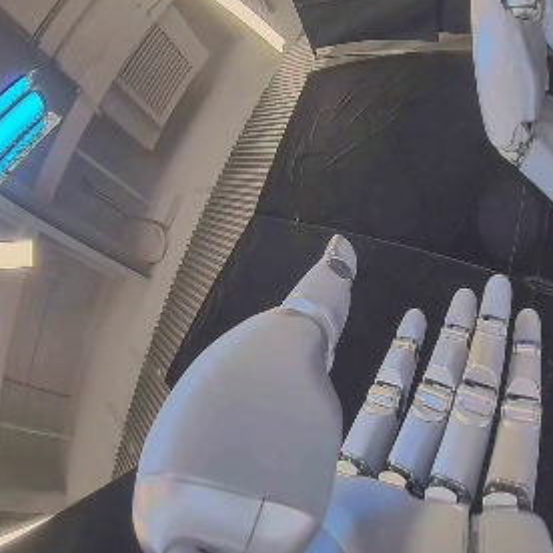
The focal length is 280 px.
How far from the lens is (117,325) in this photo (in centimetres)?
166.3

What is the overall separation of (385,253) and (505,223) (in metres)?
0.361

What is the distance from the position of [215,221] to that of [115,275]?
0.879 meters

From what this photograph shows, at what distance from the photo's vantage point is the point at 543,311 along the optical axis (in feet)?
1.446

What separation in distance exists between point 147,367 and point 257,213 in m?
0.912

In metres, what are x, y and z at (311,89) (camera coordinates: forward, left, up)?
(1.289, -0.154, 0.776)

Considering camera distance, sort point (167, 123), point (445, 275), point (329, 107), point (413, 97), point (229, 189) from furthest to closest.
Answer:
point (167, 123), point (229, 189), point (329, 107), point (413, 97), point (445, 275)

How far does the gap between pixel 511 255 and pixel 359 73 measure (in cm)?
95.3

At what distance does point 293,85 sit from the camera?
1411 millimetres

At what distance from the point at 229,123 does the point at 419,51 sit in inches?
47.83

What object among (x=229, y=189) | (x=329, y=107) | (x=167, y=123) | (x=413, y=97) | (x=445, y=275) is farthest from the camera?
(x=167, y=123)

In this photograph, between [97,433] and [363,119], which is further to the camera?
[97,433]

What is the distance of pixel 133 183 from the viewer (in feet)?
6.115

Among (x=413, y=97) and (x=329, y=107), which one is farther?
(x=329, y=107)

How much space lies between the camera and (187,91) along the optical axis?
1906mm

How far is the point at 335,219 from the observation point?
36.14 inches

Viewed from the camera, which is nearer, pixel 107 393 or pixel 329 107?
pixel 329 107

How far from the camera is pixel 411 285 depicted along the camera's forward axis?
685mm

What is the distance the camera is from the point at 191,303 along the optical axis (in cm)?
131.0

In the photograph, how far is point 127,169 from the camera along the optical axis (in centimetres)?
184.5

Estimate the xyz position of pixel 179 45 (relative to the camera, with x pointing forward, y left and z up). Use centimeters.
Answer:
(175.7, 76.6, 138.1)

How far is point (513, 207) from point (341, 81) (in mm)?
915

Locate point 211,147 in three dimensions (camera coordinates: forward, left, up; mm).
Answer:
(1751, 444, 689)
